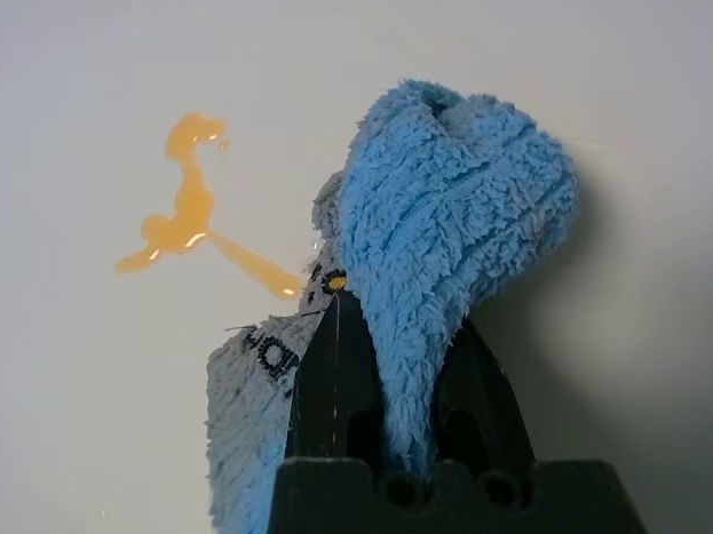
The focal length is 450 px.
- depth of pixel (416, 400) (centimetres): 8.0
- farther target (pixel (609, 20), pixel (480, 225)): pixel (609, 20)
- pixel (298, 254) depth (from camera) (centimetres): 17.0
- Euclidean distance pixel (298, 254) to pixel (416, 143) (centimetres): 8.3
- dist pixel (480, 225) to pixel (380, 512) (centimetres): 5.7
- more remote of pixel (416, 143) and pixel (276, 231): pixel (276, 231)
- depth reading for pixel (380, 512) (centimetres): 5.8
